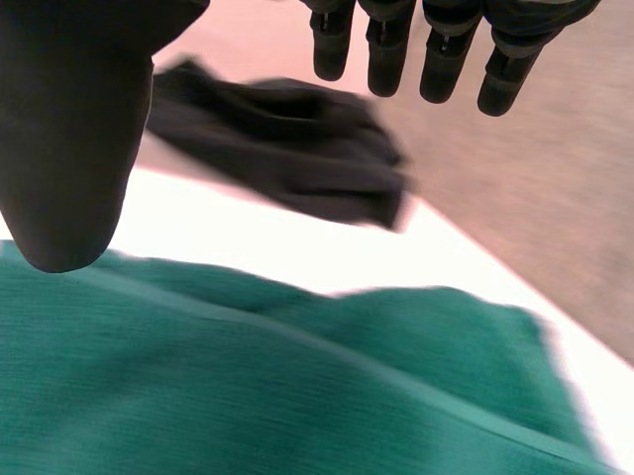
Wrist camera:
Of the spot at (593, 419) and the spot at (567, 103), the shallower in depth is the spot at (593, 419).
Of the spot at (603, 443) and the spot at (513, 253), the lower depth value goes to the spot at (603, 443).
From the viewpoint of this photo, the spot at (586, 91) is 60.6 centimeters away.
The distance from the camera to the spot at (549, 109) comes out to 64.3 centimeters.
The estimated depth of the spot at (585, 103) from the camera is 60.6 centimeters.
